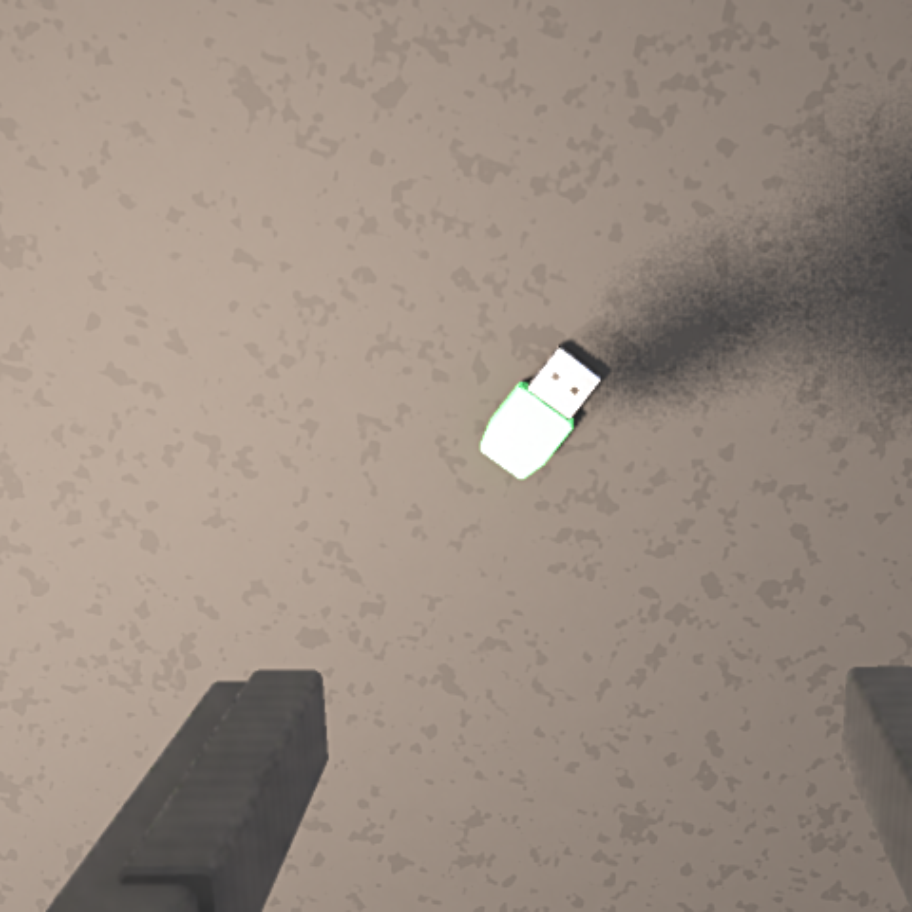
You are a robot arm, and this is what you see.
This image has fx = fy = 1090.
### Find the gripper displacement, left-right and up-down in the camera view, that aligns it with the USB stick at [538, 413]. Report lengths in millimetres. Roughly is fine. Number only. Count right and up as positive.
(-10, 13)

### Should the TCP slide left or right to align with pixel [415, 441]?
left

### to reach pixel [120, 382] do the jaws go right? True or false?
False.

